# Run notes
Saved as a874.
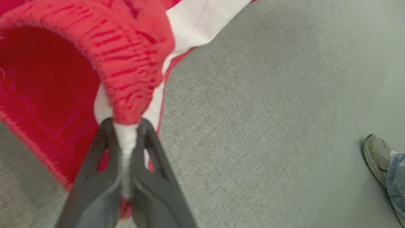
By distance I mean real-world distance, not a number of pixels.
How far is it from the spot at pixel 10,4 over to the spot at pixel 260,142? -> Looks like 20 centimeters.
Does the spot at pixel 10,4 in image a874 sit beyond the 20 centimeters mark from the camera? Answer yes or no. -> No
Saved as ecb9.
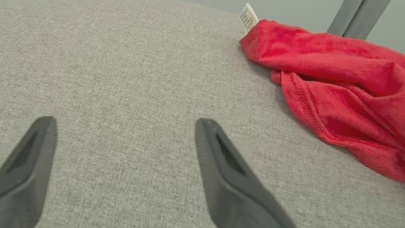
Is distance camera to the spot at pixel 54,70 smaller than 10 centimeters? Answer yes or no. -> No
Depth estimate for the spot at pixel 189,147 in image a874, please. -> Looks like 24 centimeters.
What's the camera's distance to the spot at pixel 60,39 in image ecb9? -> Its depth is about 30 centimeters.
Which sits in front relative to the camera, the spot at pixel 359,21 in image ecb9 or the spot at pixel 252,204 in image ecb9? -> Looks like the spot at pixel 252,204 in image ecb9.
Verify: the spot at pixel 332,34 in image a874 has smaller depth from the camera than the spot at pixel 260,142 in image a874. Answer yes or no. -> No
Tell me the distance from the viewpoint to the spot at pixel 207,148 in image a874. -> Its depth is about 25 centimeters.
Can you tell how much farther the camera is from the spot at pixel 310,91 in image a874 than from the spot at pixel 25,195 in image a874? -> Around 21 centimeters, I think.
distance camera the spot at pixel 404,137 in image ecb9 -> Roughly 26 centimeters.
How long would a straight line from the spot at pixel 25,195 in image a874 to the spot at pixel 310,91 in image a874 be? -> approx 28 centimeters
